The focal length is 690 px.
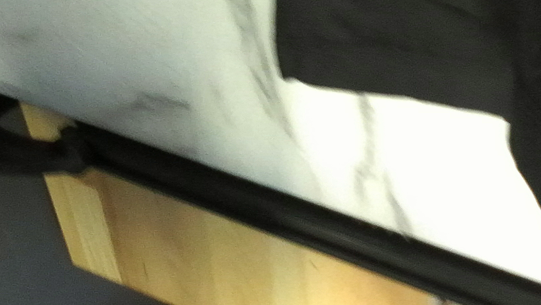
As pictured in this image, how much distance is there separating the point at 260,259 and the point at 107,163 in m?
0.108

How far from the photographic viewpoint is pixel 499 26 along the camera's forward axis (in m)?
0.246

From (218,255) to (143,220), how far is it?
59 millimetres

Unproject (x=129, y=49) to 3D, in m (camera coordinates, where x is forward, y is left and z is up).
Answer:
(0.374, 0.071, 0.053)

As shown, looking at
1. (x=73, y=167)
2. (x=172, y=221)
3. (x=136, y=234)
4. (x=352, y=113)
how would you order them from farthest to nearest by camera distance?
(x=136, y=234), (x=172, y=221), (x=73, y=167), (x=352, y=113)

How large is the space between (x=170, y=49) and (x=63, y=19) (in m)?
0.066

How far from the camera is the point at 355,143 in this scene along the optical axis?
1.084 feet

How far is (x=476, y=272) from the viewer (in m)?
0.330

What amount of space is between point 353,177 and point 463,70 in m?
0.095

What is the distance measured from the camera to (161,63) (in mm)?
368

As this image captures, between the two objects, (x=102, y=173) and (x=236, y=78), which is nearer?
(x=236, y=78)

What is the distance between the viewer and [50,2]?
1.259 ft

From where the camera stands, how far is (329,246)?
0.365m

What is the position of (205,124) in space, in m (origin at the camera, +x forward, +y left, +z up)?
(0.379, 0.033, 0.015)

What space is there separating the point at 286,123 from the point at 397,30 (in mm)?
90

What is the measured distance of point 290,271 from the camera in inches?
17.03

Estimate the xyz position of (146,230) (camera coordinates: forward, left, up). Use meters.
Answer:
(0.487, 0.082, -0.053)

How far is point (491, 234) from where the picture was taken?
1.042 feet

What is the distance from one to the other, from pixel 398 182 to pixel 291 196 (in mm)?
68

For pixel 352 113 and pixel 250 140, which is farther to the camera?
pixel 250 140

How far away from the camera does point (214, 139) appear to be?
0.382m

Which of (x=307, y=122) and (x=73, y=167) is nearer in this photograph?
(x=307, y=122)

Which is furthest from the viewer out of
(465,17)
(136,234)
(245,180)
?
(136,234)
